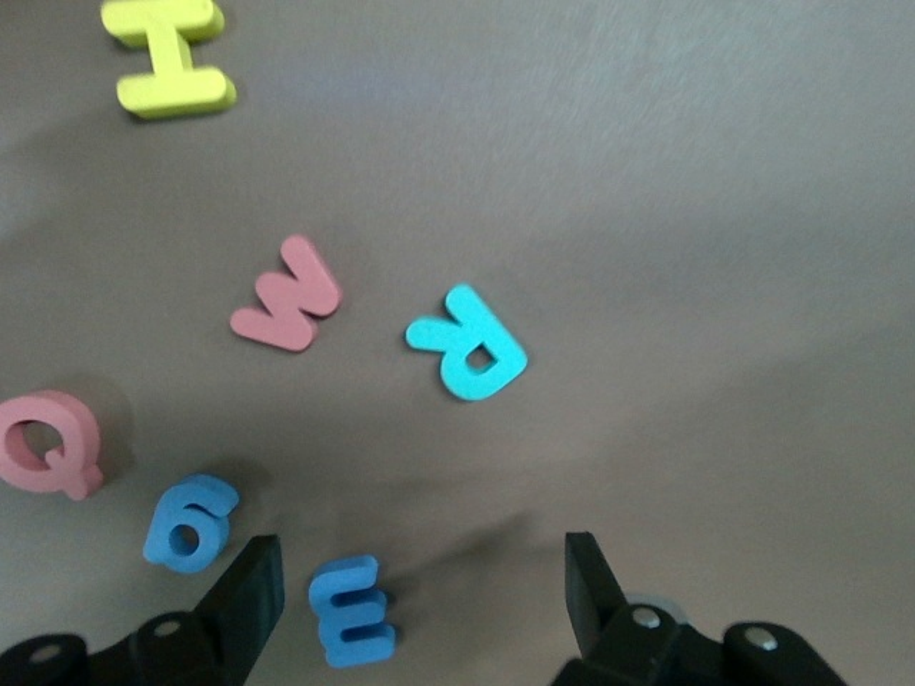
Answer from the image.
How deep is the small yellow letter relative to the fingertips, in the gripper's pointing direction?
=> Approx. 0.4in.
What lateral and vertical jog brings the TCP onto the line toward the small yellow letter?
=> Shift 2.8in left and 5.3in up.
